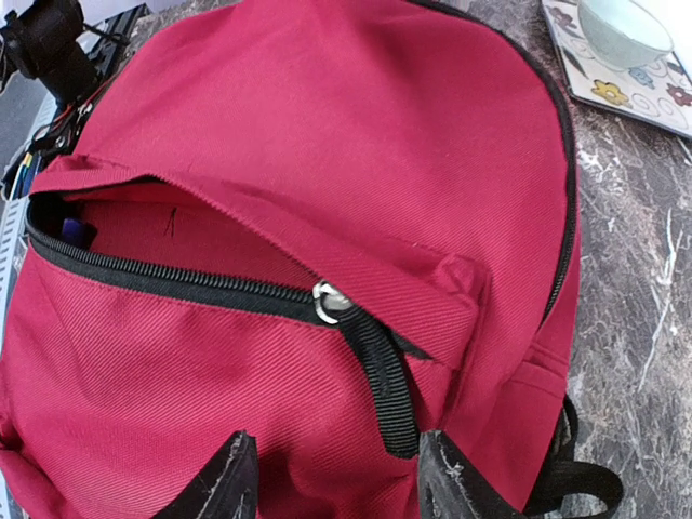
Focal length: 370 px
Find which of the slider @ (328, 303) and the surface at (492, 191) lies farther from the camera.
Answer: The surface at (492, 191).
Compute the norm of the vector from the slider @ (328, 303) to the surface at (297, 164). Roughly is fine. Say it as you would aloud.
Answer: Eighty-eight millimetres.
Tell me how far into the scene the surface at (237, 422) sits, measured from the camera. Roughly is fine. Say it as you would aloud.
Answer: Ninety-eight millimetres.
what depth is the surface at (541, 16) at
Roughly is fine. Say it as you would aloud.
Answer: Three hundred forty-seven millimetres.
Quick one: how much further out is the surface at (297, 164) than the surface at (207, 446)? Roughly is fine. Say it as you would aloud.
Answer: Sixty-six millimetres.
